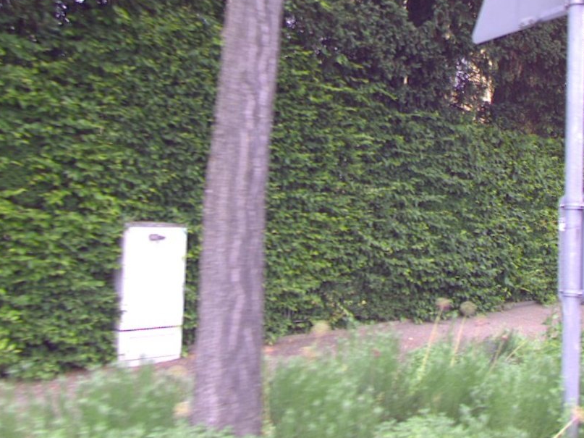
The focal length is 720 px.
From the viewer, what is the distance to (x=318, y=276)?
7.34m

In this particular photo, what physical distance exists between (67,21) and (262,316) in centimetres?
311

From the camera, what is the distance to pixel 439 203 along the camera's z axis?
8.35m

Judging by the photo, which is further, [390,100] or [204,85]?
[390,100]

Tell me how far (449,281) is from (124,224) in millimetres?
4309

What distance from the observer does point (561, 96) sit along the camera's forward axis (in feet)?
30.5

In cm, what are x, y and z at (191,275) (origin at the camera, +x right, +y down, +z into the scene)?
(-89, 48, 638)

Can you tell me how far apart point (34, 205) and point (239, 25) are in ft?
10.8

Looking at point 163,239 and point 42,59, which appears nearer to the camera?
point 42,59

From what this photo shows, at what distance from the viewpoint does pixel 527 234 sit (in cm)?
953

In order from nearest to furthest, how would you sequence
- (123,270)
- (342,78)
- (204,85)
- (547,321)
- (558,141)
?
(123,270)
(204,85)
(342,78)
(547,321)
(558,141)

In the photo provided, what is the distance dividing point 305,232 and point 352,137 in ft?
3.54

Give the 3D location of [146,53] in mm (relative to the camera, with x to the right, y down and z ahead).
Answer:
(-1180, -1300, 5846)

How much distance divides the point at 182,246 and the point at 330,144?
1893 mm

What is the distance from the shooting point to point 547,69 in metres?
8.78

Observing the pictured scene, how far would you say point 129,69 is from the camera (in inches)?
234

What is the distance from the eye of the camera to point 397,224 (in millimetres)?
7915

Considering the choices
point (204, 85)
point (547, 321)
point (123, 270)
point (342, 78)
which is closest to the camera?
point (123, 270)

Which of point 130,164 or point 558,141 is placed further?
point 558,141

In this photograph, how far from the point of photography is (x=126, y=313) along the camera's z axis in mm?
5833

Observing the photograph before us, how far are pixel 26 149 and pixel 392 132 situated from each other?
3.91 meters

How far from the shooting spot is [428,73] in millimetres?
7861

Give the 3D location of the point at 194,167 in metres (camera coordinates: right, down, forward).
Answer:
(-0.84, -0.43, 6.24)
